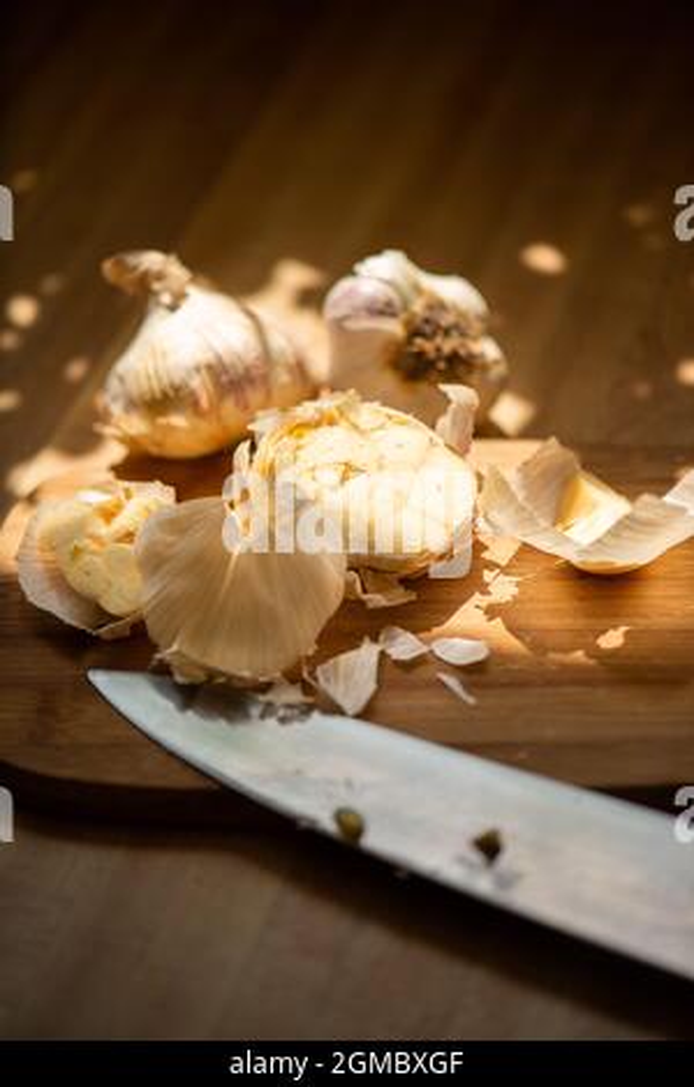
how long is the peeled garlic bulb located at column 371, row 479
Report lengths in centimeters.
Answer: 5.7 cm
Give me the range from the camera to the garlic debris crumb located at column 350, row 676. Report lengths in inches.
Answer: 20.3 in
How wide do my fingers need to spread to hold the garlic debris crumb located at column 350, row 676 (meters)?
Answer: 0.013 m
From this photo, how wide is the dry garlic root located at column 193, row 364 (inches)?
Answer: 2.2 in
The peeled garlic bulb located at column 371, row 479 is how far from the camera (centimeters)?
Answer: 53.6 cm
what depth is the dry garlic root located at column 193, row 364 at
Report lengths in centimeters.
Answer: 56.9 cm
